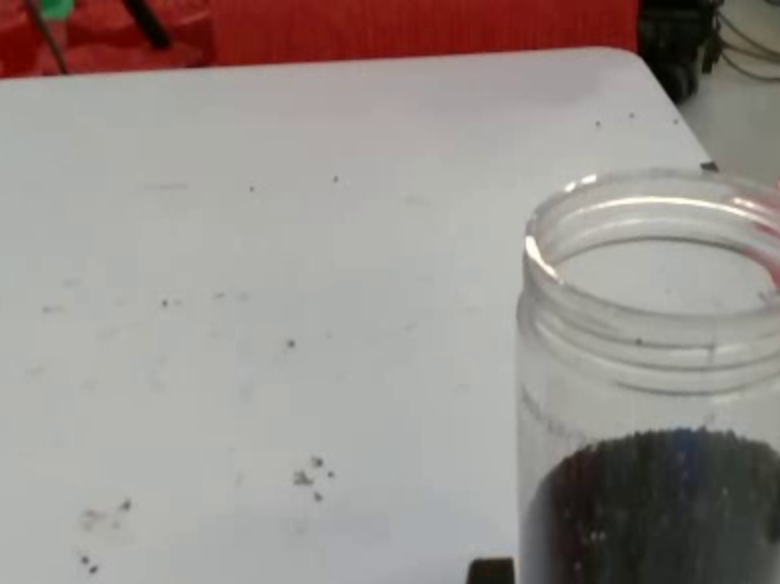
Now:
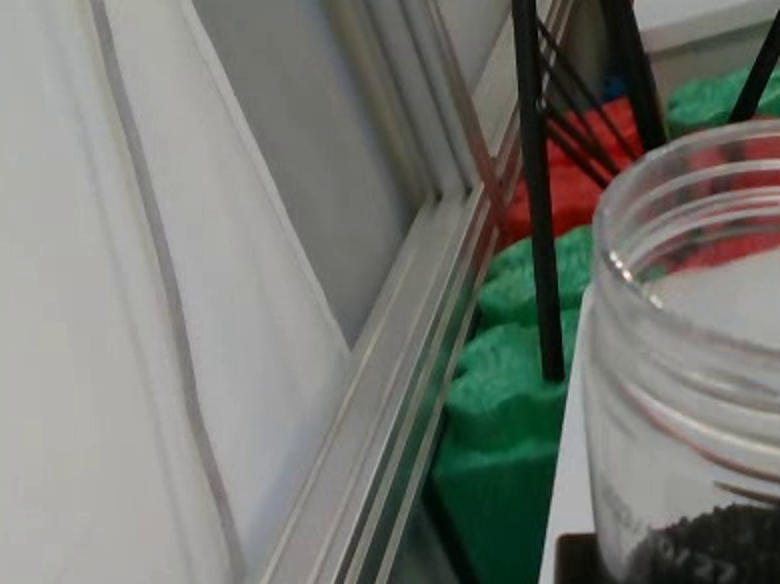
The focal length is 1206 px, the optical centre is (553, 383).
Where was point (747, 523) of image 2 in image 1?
moved
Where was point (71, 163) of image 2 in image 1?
out of view
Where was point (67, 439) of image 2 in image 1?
out of view
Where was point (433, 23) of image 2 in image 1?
out of view
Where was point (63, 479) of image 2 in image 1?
out of view
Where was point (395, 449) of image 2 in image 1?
out of view
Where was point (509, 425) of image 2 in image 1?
out of view
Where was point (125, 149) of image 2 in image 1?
out of view
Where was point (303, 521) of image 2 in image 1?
out of view
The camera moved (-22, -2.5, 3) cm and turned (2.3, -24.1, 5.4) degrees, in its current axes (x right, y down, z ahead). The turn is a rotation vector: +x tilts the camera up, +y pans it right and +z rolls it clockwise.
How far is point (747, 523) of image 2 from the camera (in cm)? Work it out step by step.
In image 1: it moved, so can't triangulate
Depth by eye ~ 14.1 cm
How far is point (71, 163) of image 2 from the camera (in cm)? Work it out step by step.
In image 1: out of view, so can't triangulate
Depth by eye ~ 65.2 cm
